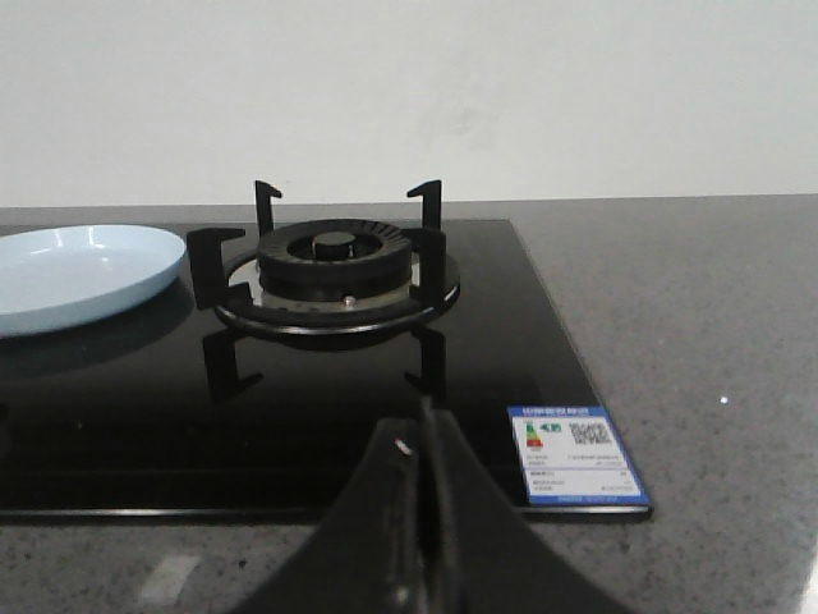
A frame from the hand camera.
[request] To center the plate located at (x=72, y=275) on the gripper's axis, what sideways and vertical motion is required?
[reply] left 25.4 centimetres and down 8.4 centimetres
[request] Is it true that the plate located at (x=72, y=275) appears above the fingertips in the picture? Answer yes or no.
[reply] yes
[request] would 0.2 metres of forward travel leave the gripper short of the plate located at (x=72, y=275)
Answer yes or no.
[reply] yes
